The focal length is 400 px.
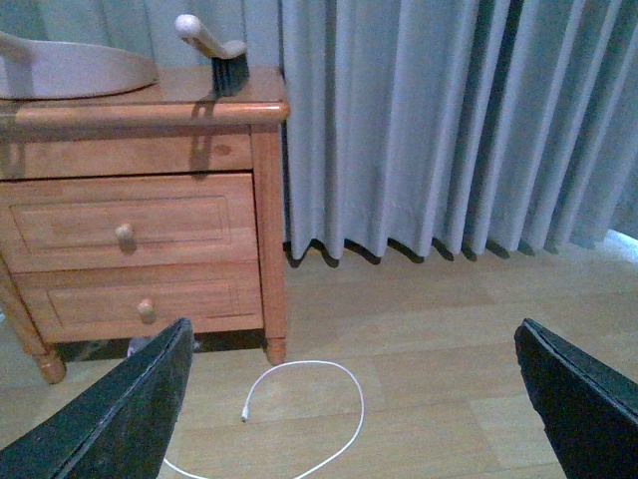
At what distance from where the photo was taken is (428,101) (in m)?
0.86

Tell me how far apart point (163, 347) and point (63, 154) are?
0.54m

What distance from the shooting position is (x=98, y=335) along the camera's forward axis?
670mm

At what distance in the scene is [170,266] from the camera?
61.7 centimetres

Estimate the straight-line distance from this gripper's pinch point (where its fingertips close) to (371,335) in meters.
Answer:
0.83

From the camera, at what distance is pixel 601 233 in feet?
3.49

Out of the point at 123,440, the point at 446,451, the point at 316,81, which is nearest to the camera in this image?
the point at 123,440

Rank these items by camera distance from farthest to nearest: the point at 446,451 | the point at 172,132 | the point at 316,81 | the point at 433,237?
the point at 433,237, the point at 316,81, the point at 446,451, the point at 172,132

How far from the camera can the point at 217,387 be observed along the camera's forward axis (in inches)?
29.64

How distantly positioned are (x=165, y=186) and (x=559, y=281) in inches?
40.69

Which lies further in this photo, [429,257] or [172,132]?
[429,257]

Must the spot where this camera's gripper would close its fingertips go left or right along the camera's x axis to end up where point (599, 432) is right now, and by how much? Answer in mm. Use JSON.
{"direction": "right", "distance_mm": 46}

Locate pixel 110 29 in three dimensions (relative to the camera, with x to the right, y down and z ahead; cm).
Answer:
(-39.7, -40.9, 74.8)

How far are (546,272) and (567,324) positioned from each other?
199mm

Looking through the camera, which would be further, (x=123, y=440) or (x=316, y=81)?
(x=316, y=81)

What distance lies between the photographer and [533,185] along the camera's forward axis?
3.323 ft

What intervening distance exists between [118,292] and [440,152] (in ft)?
2.29

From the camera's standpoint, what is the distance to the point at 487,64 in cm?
81.1

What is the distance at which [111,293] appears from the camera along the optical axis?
24.76 inches

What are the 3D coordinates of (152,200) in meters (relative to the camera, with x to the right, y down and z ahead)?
(-0.238, -0.063, 0.566)

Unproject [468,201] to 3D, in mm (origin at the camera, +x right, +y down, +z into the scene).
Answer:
(375, -109, 995)

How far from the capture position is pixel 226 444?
647mm

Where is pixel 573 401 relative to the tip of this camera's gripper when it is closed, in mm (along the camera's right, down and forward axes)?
(45, 10, -20)

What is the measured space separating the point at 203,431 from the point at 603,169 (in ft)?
3.61

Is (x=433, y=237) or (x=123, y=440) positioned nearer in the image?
(x=123, y=440)

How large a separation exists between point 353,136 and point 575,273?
75.5 cm

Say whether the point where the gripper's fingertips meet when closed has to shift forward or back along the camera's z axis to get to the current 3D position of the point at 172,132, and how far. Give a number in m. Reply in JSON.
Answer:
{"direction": "forward", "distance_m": 0.421}
